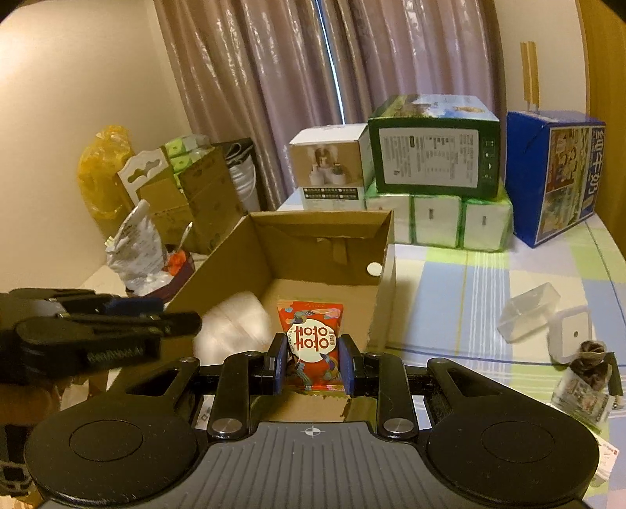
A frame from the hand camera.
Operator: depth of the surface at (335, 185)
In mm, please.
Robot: About 523 millimeters.
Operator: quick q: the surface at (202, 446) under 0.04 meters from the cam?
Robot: Nope.
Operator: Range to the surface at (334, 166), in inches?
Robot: About 19.7 inches.
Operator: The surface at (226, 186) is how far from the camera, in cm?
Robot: About 136.2 centimeters.
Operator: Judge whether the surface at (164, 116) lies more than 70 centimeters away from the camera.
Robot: Yep.
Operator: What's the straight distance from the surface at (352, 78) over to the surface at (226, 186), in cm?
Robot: About 82.1 centimeters.
